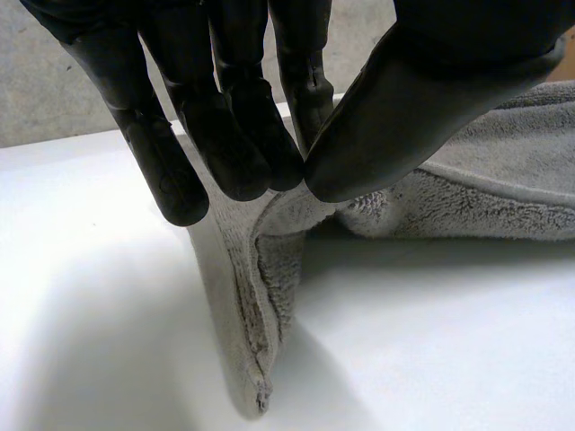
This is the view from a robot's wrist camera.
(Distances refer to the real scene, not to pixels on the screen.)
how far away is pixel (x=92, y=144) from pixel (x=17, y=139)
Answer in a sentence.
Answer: In the real scene, pixel (x=17, y=139) and pixel (x=92, y=144) are separated by 0.114 meters, point to point.
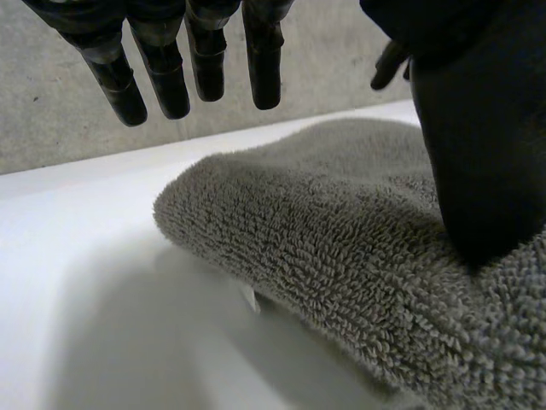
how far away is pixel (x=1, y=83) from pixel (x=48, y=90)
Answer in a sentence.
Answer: In the real scene, pixel (x=48, y=90) and pixel (x=1, y=83) are separated by 0.054 meters, point to point.
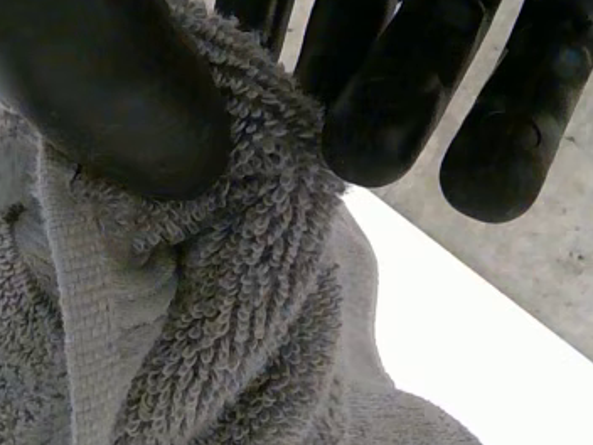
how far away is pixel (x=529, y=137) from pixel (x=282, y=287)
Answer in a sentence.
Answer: In the real scene, pixel (x=282, y=287) and pixel (x=529, y=137) are separated by 0.048 meters, point to point.
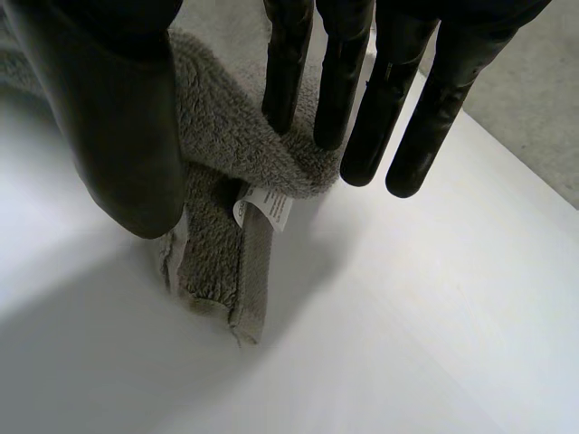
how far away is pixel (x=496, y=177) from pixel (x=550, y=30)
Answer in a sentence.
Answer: In the real scene, pixel (x=550, y=30) and pixel (x=496, y=177) are separated by 0.254 meters, point to point.
